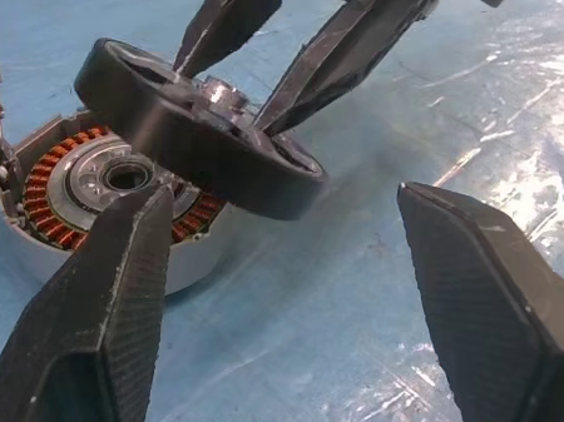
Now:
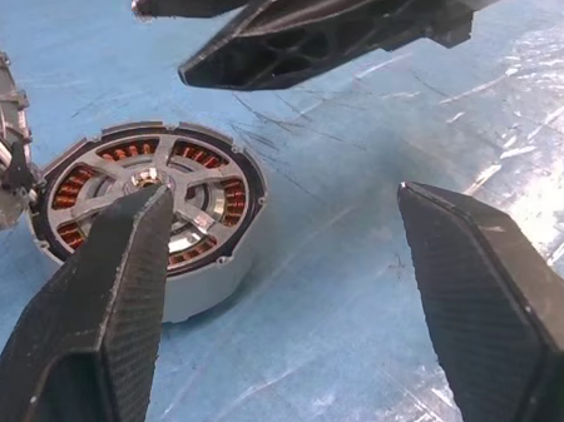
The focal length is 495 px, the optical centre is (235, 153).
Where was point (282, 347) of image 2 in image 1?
[260, 326]
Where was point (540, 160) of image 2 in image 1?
[519, 144]
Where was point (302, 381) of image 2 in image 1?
[280, 360]
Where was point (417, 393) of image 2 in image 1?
[396, 371]
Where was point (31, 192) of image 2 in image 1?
[2, 169]
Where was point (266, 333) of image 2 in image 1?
[244, 313]
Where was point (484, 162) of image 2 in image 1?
[464, 145]
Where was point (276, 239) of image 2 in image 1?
[255, 220]
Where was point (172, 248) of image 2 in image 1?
hidden
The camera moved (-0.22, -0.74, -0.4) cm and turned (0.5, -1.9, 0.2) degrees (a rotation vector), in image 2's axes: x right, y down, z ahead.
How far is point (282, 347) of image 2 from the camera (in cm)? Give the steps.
Same point in image 1: (260, 326)
Lens distortion: small
With the camera's turn undone = (260, 326) rotated by (-0.5, 1.9, -0.2) degrees = (277, 331)
Shift in y = 331 - 347 = -16 px
Pixels from centre = 331 - 153 = 178 px
Depth = (focal length · move down - pixels from centre · move ahead) / shift = (495 · (-0.74) - 178 · (-0.4)) / (-16) = (-366.3 - (-71.2)) / (-16) = -295.1 / (-16) = 18.4 cm
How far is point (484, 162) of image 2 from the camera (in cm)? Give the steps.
Same point in image 1: (464, 145)
Lens distortion: small
With the camera's turn undone = (464, 145) rotated by (-0.5, 1.9, -0.2) degrees = (484, 148)
Shift in y = 148 - 162 = -14 px
Pixels from centre = 148 - 153 = -5 px
Depth = (focal length · move down - pixels from centre · move ahead) / shift = (495 · (-0.74) - (-5) · (-0.4)) / (-14) = (-366.3 - 2) / (-14) = -368.3 / (-14) = 26.3 cm
